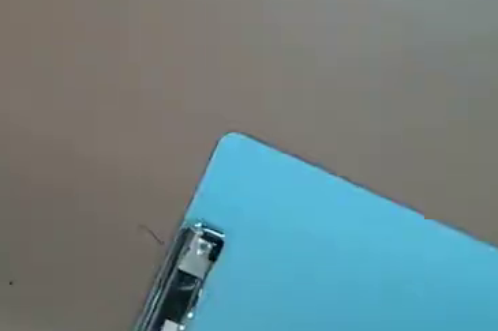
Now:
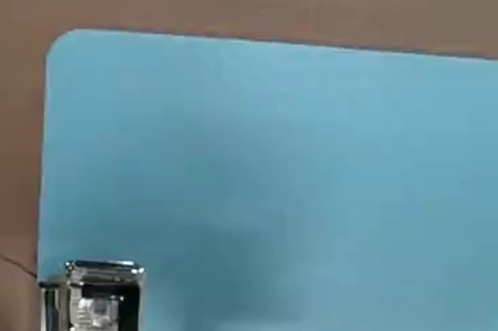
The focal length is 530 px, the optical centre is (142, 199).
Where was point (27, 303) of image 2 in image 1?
[152, 252]
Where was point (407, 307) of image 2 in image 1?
[309, 299]
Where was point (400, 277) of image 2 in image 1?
[309, 285]
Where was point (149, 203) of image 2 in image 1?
[215, 225]
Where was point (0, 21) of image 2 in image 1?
[180, 135]
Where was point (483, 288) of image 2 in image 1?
[343, 300]
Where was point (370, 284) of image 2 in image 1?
[296, 285]
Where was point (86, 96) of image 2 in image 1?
[204, 174]
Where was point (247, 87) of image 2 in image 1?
[269, 190]
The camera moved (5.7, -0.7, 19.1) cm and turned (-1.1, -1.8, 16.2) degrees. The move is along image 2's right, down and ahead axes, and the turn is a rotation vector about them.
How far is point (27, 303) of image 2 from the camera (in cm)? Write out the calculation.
In image 1: (152, 252)
Lens distortion: small
Corrected for the turn = (152, 252) rotated by (1.1, 1.8, -16.2) degrees = (181, 235)
Shift in x = 181 - 27 = 154 px
Pixels from centre = 181 - 142 = 39 px
Depth = (focal length × move right - pixels from centre × move ahead) / shift = (530 × 5.7 - 39 × 19.1) / 154 = (3021 - 744.9) / 154 = 2276.1 / 154 = 14.8 cm
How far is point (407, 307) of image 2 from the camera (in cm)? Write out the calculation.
In image 1: (309, 299)
Lens distortion: small
Corrected for the turn = (309, 299) rotated by (1.1, 1.8, -16.2) degrees = (347, 236)
Shift in y = 236 - 307 = -71 px
Pixels from centre = 236 - 199 = 37 px
Depth = (focal length × move down - pixels from centre × move ahead) / shift = (530 × (-0.7) - 37 × 19.1) / (-71) = (-371 - 706.7) / (-71) = -1077.7 / (-71) = 15.2 cm
